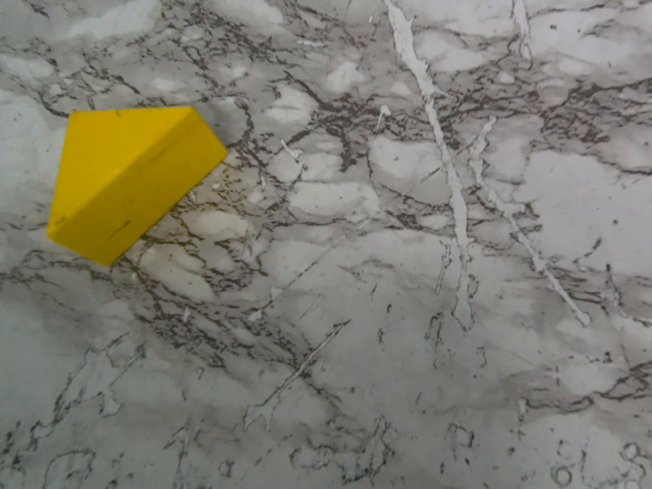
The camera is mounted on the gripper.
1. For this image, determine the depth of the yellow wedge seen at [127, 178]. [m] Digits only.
0.166
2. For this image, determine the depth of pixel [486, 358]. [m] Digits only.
0.145
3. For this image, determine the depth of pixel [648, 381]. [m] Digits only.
0.131
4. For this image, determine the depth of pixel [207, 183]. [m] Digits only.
0.189
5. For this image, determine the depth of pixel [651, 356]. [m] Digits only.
0.133
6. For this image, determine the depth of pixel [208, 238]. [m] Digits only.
0.181
